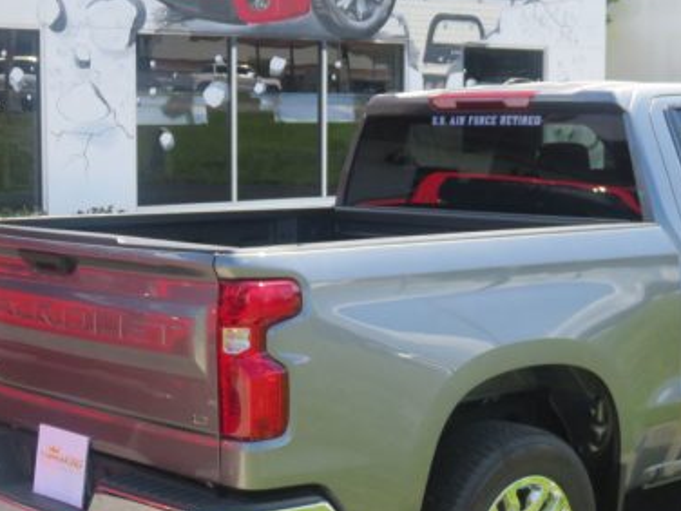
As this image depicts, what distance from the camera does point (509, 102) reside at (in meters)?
5.09

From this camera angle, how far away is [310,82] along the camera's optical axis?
15.1 meters

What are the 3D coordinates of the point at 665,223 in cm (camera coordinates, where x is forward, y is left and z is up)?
(451, -117, 11)

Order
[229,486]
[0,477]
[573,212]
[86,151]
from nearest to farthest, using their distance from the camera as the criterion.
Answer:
[229,486] < [0,477] < [573,212] < [86,151]

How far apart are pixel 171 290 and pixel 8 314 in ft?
2.90

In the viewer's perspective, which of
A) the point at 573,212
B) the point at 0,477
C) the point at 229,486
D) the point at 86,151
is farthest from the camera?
the point at 86,151

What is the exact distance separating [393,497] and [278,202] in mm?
11680

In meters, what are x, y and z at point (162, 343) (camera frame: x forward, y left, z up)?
(3.57, 0.49, -0.24)

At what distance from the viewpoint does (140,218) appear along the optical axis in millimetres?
5273

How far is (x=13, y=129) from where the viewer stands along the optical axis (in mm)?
12796

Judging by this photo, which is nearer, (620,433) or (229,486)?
(229,486)

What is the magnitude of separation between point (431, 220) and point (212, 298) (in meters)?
2.01

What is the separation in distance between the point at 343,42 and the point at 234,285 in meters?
12.1

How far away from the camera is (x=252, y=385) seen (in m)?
3.38

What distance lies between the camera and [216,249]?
3496mm

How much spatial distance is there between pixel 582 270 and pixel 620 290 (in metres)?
0.19

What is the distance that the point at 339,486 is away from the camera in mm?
3533

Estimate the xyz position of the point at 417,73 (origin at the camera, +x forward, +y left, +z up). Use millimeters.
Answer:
(15741, -951, 2253)

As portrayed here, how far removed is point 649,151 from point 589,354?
918mm

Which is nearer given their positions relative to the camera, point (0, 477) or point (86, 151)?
point (0, 477)

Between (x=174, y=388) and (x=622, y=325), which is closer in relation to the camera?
(x=174, y=388)

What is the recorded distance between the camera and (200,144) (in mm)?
14204

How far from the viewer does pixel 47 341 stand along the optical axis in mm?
4007
